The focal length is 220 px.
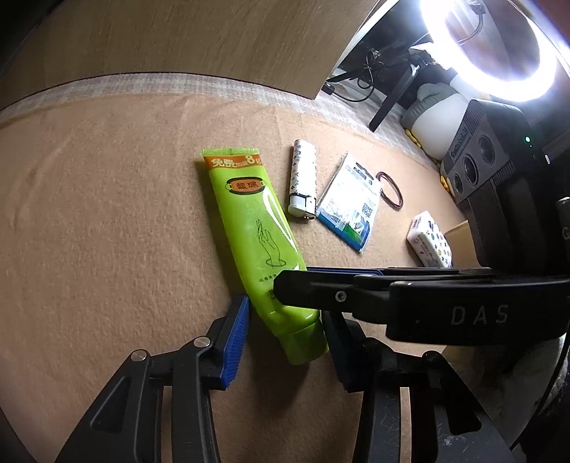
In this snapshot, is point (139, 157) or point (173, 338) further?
point (139, 157)

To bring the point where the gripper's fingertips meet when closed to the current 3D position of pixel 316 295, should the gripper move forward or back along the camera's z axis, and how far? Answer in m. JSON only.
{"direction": "back", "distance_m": 0.038}

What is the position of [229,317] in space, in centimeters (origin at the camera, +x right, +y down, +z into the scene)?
(-2.6, 3.4, 9.6)

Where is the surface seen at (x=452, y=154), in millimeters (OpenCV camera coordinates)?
(106, -57, 101)

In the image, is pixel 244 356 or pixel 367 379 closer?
pixel 367 379

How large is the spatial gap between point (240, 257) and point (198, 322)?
0.04 m

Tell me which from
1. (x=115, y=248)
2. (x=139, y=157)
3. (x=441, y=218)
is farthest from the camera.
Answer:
(x=441, y=218)

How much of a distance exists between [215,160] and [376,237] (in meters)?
0.16

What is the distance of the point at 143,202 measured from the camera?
118mm

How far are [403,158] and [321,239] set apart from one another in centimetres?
28.1

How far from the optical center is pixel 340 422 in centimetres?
12.1

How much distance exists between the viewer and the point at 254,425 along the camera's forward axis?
3.92 inches

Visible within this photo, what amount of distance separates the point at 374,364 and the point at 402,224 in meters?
0.22

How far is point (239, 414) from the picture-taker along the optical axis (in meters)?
0.10

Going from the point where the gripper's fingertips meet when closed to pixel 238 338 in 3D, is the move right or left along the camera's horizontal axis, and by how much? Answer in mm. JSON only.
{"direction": "left", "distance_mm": 21}

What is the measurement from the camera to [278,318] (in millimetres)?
112

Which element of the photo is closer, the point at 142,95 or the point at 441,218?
the point at 142,95

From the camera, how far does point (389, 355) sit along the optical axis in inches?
2.57

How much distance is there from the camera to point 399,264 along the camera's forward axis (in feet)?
0.69

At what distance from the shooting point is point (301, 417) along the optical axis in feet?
0.37

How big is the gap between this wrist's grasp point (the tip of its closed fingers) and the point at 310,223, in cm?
6.9

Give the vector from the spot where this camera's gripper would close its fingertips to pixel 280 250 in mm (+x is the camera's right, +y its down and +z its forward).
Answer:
(-3, -30, 3)

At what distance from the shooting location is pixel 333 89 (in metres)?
0.30

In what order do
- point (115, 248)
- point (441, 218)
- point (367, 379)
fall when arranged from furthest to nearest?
point (441, 218) > point (115, 248) > point (367, 379)

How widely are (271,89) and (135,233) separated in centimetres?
23.7

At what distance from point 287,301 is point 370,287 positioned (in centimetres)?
4.5

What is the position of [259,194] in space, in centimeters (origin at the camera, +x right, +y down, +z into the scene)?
(-1.7, -3.2, 14.3)
